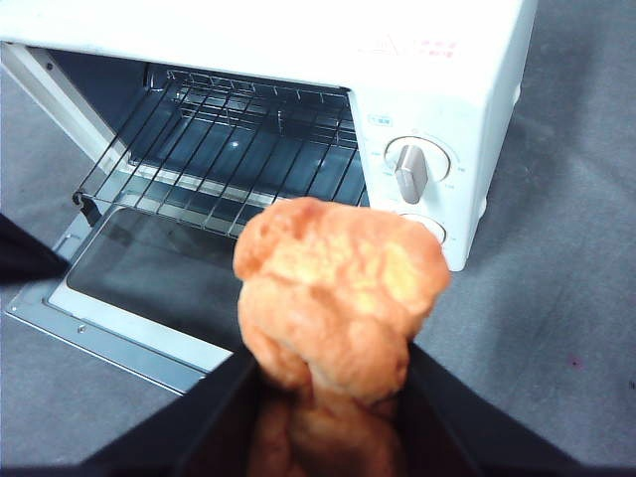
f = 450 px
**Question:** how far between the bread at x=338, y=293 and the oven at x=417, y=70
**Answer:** About 15.3 cm.

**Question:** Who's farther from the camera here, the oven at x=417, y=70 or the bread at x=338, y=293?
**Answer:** The oven.

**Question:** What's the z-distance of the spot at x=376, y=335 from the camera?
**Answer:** About 9.0 cm.

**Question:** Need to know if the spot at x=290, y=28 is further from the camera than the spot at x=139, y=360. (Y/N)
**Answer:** N.

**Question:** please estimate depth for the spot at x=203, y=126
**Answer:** About 48.3 cm.

